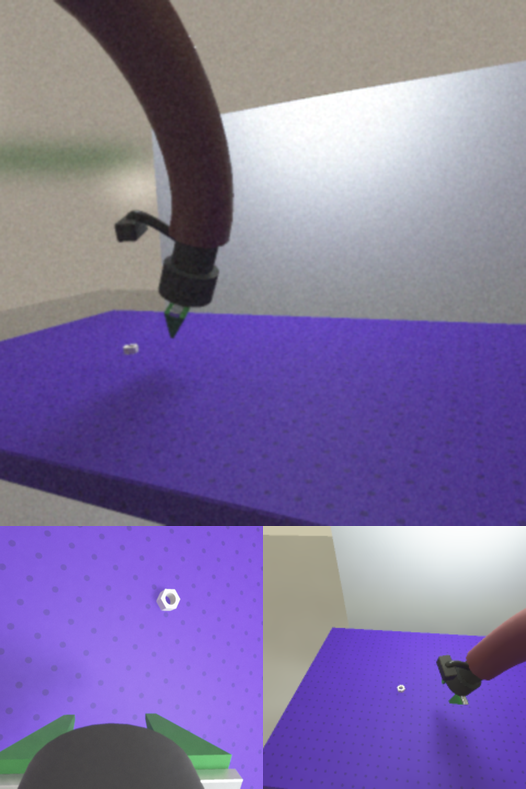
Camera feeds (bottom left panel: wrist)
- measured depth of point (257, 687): 25.5 cm
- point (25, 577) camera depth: 15.6 cm
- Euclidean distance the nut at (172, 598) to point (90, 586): 8.7 cm
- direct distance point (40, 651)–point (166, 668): 12.8 cm
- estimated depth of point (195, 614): 22.1 cm
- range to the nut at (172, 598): 20.5 cm
